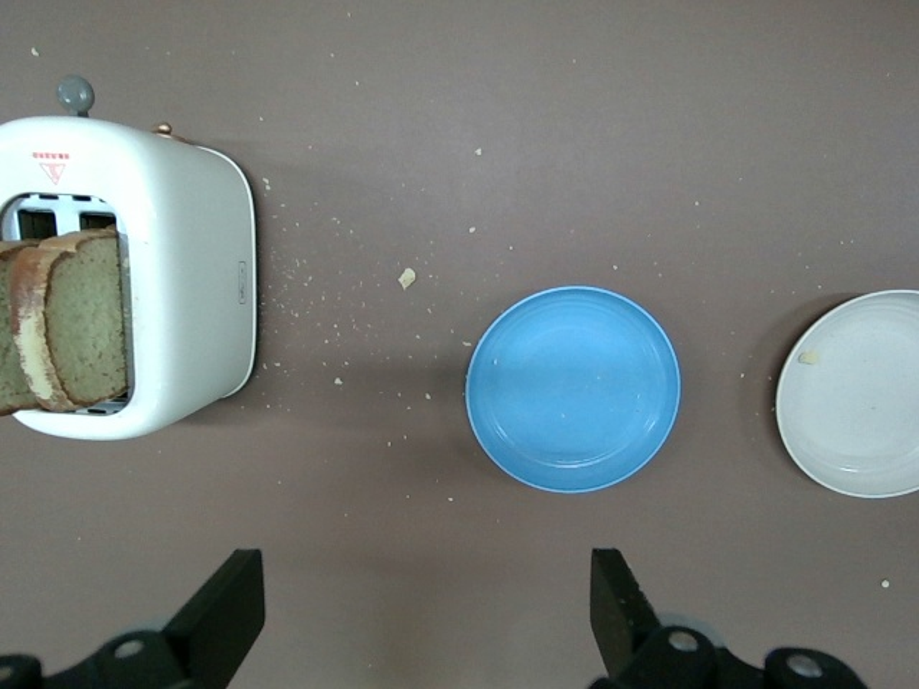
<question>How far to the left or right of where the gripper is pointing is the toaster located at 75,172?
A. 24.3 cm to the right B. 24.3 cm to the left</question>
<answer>B.</answer>
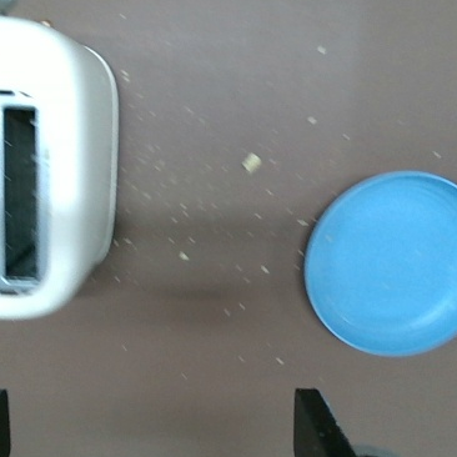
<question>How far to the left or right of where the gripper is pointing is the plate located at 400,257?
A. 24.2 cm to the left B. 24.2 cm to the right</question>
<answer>B.</answer>
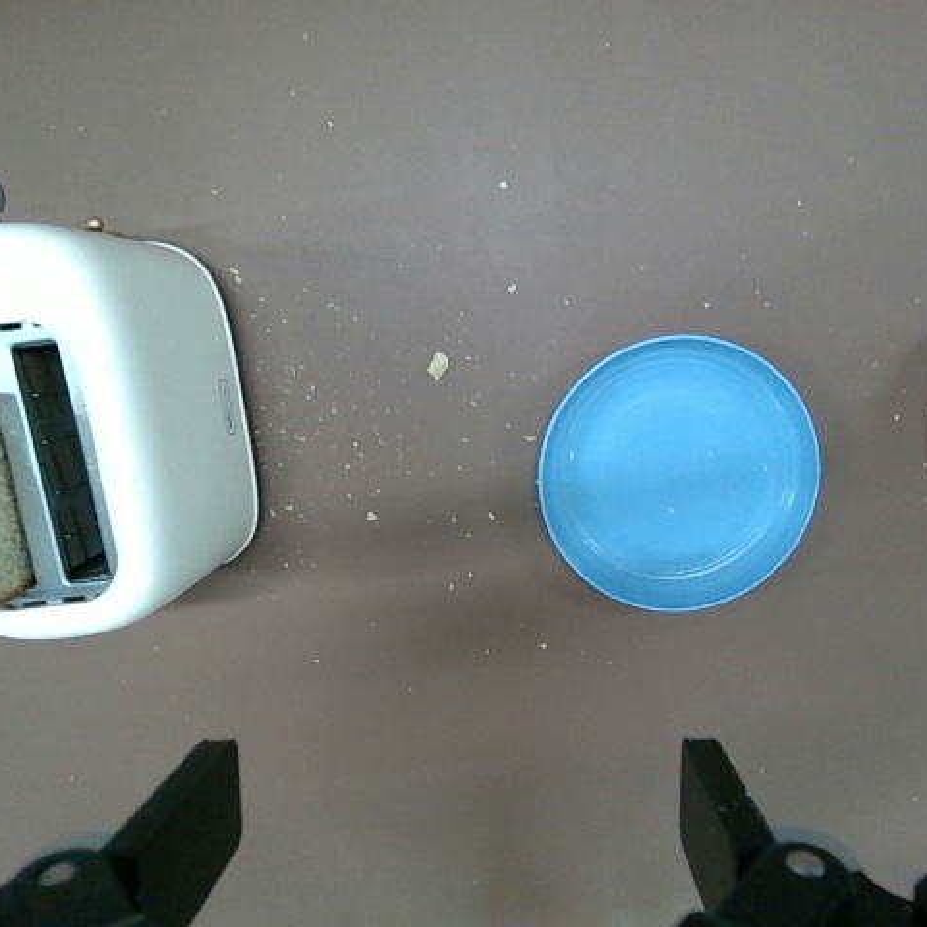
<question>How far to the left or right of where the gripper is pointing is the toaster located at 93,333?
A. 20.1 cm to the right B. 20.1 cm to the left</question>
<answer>B.</answer>
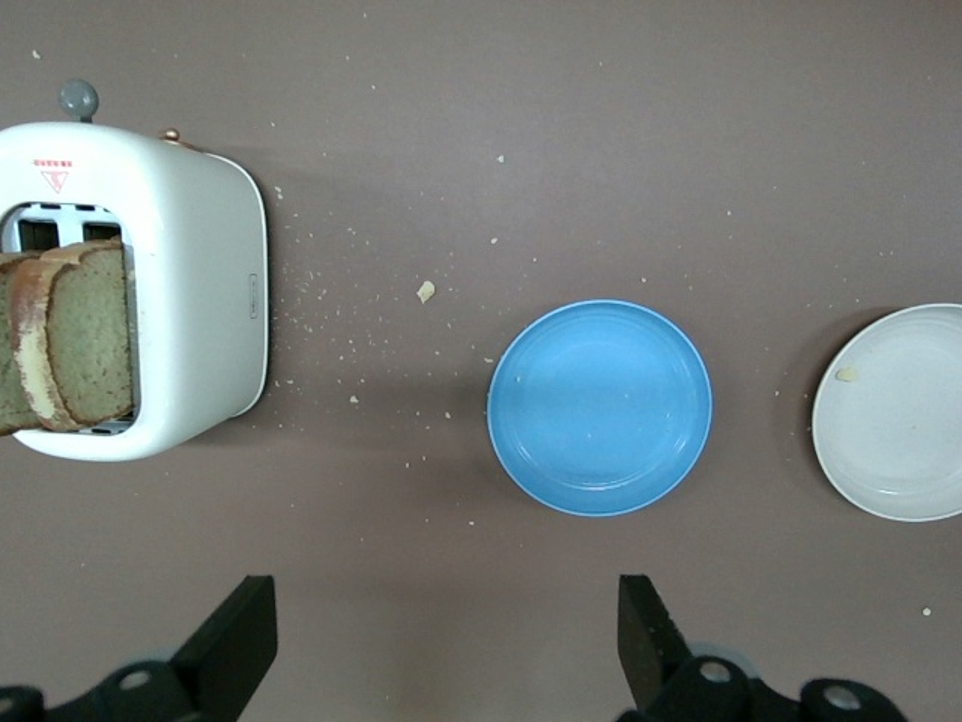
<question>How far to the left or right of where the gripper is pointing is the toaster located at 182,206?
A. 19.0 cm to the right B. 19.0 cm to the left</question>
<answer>B.</answer>
